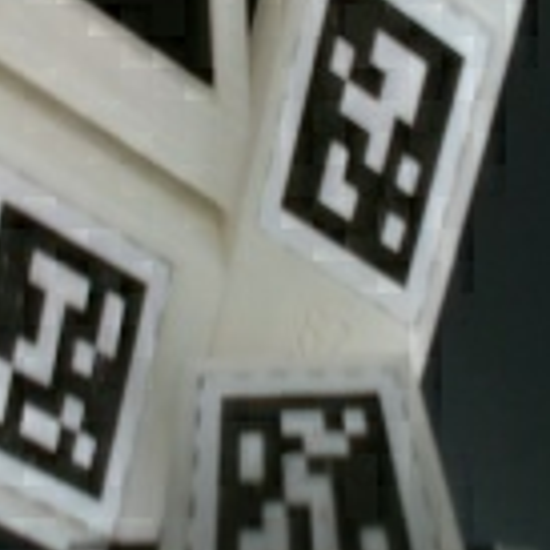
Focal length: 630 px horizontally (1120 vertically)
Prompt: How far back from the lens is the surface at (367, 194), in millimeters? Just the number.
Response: 89

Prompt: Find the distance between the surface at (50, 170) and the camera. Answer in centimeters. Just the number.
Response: 8.2

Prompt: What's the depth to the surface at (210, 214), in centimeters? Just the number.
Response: 9.3

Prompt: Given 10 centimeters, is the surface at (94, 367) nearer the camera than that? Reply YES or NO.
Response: YES

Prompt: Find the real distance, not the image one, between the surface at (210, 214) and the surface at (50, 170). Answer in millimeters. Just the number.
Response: 23

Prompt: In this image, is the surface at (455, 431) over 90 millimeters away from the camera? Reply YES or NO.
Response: YES

